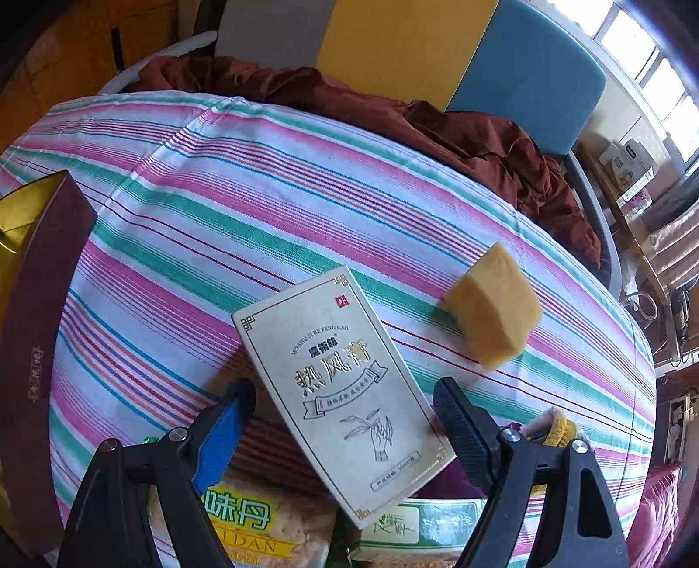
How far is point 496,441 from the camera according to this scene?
0.222 feet

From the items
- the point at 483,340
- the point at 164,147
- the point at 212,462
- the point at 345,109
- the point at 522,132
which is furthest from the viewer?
the point at 522,132

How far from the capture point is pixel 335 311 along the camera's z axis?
10.1cm

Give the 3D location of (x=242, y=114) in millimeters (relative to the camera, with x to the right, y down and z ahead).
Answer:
(-101, -191, 204)

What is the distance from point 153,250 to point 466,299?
20.1cm

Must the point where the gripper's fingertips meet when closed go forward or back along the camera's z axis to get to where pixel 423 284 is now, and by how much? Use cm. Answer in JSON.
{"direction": "forward", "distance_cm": 4.4}

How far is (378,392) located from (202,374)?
3.62 inches

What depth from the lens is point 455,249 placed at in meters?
0.192

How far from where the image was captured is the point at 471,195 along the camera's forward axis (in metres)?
0.223

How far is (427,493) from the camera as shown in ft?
0.370

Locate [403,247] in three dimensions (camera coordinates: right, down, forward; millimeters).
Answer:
(42, -41, 181)

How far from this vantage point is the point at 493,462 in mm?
61

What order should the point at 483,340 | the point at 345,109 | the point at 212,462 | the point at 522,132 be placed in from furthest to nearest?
the point at 522,132 → the point at 345,109 → the point at 483,340 → the point at 212,462

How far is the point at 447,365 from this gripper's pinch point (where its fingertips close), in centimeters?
7.0

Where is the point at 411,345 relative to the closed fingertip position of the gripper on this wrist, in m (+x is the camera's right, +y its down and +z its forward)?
(0.039, -0.012, 0.027)

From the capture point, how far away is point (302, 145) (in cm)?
19.8

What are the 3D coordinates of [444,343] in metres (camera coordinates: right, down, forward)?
(0.065, 0.024, 0.162)

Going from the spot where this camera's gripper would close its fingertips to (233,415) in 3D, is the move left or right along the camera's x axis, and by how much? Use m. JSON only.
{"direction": "left", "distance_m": 0.043}

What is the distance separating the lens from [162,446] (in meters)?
0.061

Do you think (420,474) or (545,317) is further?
(545,317)

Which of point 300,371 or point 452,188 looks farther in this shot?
point 452,188

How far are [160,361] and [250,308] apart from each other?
7.7cm

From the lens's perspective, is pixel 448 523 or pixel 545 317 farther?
pixel 545 317

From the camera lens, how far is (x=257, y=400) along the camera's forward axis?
12.7 cm

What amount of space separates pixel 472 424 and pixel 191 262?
165 mm

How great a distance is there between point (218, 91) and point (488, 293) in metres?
0.387

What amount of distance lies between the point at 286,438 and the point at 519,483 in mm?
109
